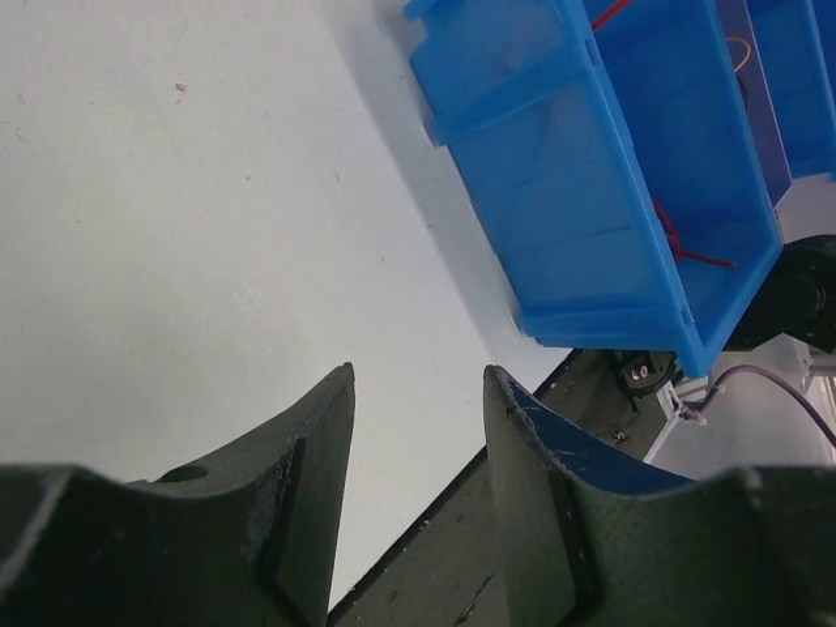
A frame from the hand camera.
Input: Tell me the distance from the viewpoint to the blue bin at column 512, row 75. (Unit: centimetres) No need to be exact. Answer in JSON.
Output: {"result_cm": 25}
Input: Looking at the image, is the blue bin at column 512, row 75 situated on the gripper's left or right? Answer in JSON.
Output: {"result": "right"}
